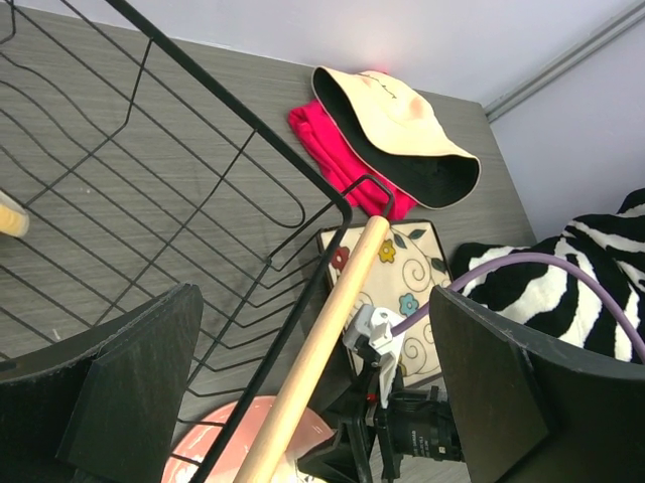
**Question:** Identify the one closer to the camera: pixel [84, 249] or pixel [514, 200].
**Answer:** Pixel [84, 249]

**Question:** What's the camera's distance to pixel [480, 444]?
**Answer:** 10.2 centimeters

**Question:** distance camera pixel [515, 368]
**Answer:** 8.4 centimeters

